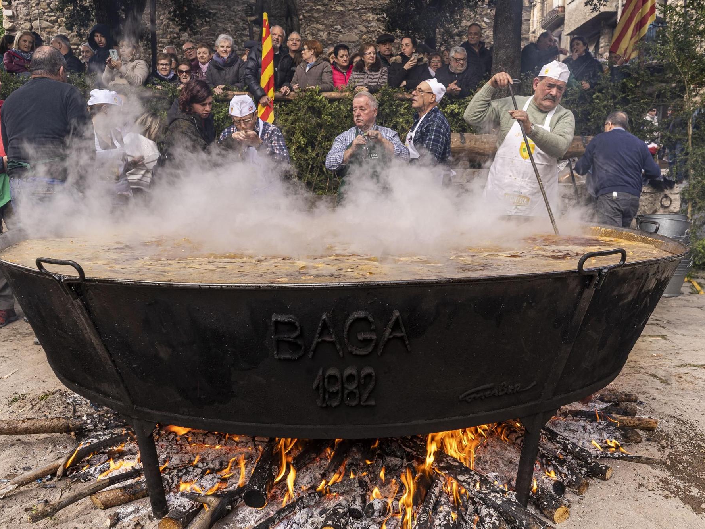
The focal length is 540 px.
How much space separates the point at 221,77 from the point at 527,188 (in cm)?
620

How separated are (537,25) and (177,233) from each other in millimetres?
33666

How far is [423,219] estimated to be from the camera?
348cm

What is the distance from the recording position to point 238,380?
191 centimetres

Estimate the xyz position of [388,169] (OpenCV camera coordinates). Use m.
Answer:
(0.30, -0.80, 4.49)

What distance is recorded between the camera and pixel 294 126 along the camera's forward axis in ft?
26.7

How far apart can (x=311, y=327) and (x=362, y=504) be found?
3.35ft

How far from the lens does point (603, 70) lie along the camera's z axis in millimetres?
9135

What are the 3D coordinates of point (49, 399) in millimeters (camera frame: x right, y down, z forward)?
(-1984, 883, 3540)

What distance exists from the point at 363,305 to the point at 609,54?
32.9 feet

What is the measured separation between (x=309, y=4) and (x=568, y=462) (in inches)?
736

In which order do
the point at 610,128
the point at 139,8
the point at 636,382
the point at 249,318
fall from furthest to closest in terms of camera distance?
the point at 139,8
the point at 610,128
the point at 636,382
the point at 249,318

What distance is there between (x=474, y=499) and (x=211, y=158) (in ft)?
12.4

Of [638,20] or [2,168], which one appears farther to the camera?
[638,20]

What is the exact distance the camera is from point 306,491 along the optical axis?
95.9 inches

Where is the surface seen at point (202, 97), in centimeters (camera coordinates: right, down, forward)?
(-148, -165, 529)

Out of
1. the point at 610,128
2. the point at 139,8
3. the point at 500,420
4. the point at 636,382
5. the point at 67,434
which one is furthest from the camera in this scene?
the point at 139,8

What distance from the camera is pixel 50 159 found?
4.47 meters

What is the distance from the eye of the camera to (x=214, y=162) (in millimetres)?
4998

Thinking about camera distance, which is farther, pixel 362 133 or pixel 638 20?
pixel 638 20

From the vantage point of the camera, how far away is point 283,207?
13.3ft

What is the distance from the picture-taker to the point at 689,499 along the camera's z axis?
2529mm
